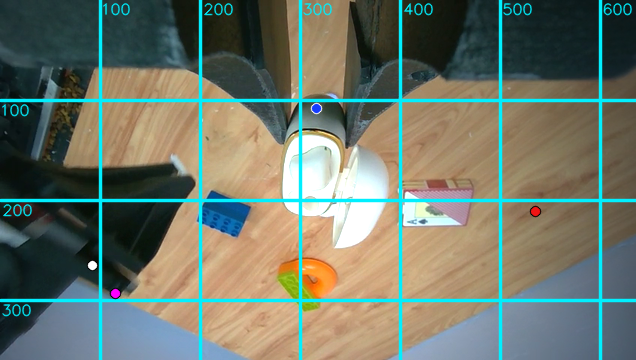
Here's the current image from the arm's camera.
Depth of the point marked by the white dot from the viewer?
19.4 cm

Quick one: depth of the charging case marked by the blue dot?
11.7 cm

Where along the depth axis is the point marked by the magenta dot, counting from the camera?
21.1 cm

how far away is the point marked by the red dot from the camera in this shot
44.6 cm

